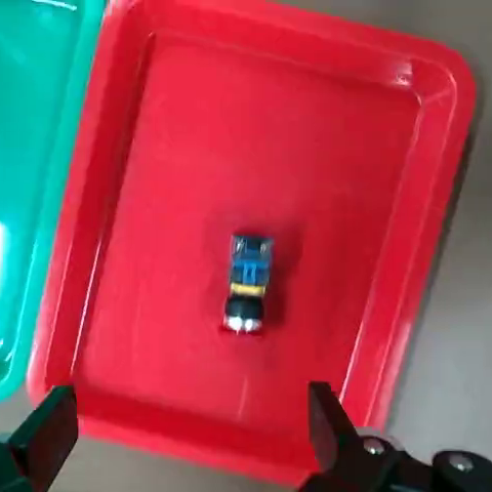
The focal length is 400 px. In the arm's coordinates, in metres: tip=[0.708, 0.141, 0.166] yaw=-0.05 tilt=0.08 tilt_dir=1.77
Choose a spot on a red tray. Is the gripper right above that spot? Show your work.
Red tray: at (421, 206)
Going straight down, the gripper lands at: (211, 310)
Offset right in the image ≈ 0.150 m
Offset up in the image ≈ 0.079 m
Image right, in the arm's axes = (cos(yaw), sin(yaw)) = (cos(-0.05), sin(-0.05)) = (0.999, -0.050)
Image up, in the arm's axes = (-sin(yaw), cos(yaw)) = (0.050, 0.999)
Move = offset right * image right + offset up * image up = 0.150 * (0.999, -0.050) + 0.079 * (0.050, 0.999) = (0.154, 0.071) m
Goal = tip + move = (0.708, 0.141) + (0.154, 0.071) = (0.862, 0.212) m
Length of the move = sqrt(0.154^2 + 0.071^2) = 0.170 m
Lined up (within 0.02 m)? 0.170 >= 0.02, so no
